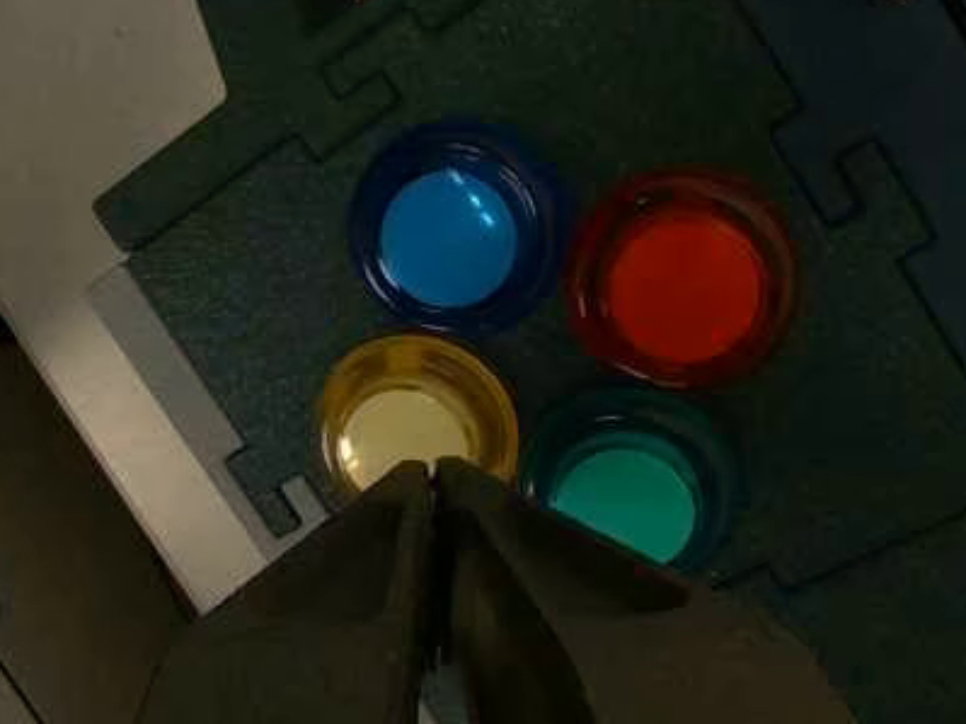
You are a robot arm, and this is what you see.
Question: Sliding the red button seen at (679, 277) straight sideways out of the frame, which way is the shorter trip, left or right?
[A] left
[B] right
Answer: [B]

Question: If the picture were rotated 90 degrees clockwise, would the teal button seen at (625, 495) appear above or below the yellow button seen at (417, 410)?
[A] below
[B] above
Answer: [A]

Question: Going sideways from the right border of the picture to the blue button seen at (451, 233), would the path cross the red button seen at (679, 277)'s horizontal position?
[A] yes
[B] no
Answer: [A]

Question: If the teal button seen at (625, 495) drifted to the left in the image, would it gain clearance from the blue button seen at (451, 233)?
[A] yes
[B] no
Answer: [B]

